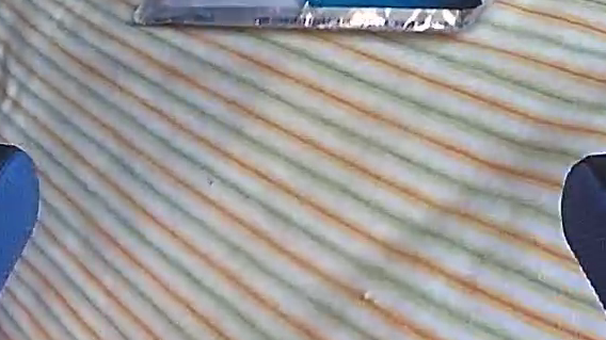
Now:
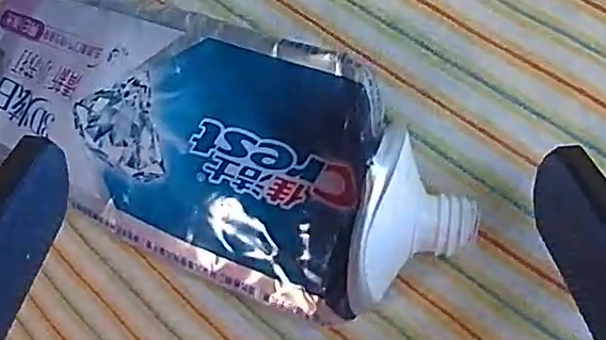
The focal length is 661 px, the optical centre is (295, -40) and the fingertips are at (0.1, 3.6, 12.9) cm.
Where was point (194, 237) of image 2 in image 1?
[371, 3]
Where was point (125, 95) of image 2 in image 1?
out of view
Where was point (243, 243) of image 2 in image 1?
out of view
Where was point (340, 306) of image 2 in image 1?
[474, 4]
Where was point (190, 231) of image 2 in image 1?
[367, 1]
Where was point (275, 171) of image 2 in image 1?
out of view
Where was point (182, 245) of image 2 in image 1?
[364, 11]
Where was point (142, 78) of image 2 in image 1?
out of view
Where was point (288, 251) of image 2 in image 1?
out of view
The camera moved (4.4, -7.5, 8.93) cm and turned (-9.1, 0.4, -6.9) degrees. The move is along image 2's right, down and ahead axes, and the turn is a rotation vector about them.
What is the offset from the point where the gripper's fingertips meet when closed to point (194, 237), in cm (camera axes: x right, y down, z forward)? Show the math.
In image 1: (371, 3)
Lens distortion: large, but it has little effect on this depth
With the camera's turn undone = (371, 3) rotated by (9.1, -0.4, 6.9) degrees = (367, -93)
Parallax in y = -93 − 237 = -330 px
Pixels from centre = -93 − (-40) = -53 px
Depth = (focal length × move down − pixels from centre × move ahead) ÷ parallax = (661 × (-7.5) − (-53) × 8.93) ÷ (-330) = (-4957.5 − (-473.29)) ÷ (-330) = -4484.21 ÷ (-330) = 13.6 cm
Right of the camera ≈ -2.2 cm
Down from the camera ≈ 6.1 cm
Offset = (right, down, depth) − fingertips = (-2.2, 6.1, 13.6) − (0.1, 3.6, 12.9) = (-2.3, 2.5, 0.7) cm
Would closing now pinch that exact spot? no
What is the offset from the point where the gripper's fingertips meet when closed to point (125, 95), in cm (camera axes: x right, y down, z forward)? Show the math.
In image 1: out of view, so can't triangulate
Depth ≈ 14.3 cm
Right of the camera = (x − centre x) × depth ÷ focal length = (125 − 295) × 14.3 ÷ 661 = -3.7 cm
Down from the camera = (y − centre y) × depth ÷ focal length = (95 − (-40)) × 14.3 ÷ 661 = 2.9 cm
Offset = (right, down, depth) − fingertips = (-3.7, 2.9, 14.3) − (0.1, 3.6, 12.9) = (-3.8, -0.7, 1.4) cm
Would closing now pinch that exact spot? maybe
